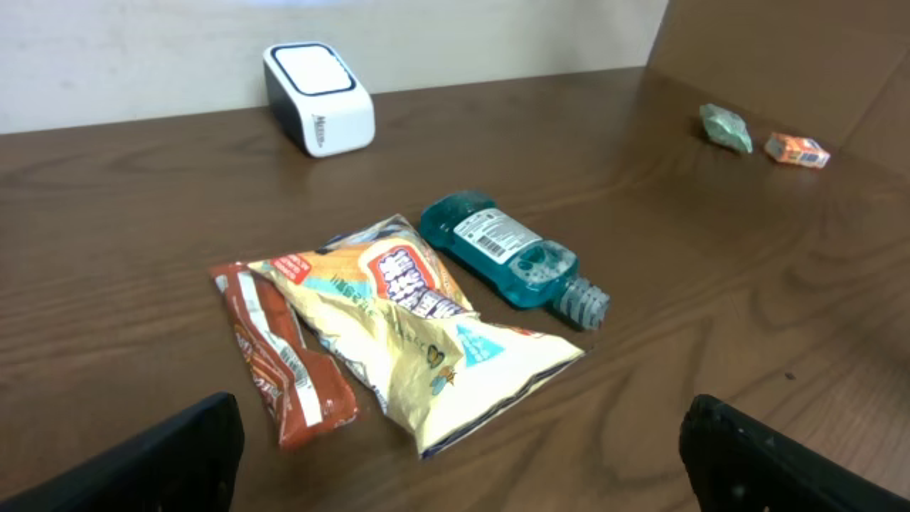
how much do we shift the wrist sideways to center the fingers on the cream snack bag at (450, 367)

Just about 0.004 m to the left.

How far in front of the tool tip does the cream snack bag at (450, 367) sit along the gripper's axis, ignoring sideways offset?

Roughly 0.122 m ahead of the tips.

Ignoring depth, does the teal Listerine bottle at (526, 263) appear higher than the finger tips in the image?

Yes.

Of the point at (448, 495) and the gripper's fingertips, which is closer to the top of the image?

The gripper's fingertips are closer to the top edge than the point at (448, 495).

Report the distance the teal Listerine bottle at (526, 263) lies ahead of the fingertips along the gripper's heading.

0.255 m forward.

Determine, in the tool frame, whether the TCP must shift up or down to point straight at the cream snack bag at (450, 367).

For pointing at the cream snack bag at (450, 367), the required vertical shift in the end effector's frame is down.

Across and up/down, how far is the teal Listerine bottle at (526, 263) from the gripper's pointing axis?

Move the gripper 0.054 m to the right and 0.094 m down.

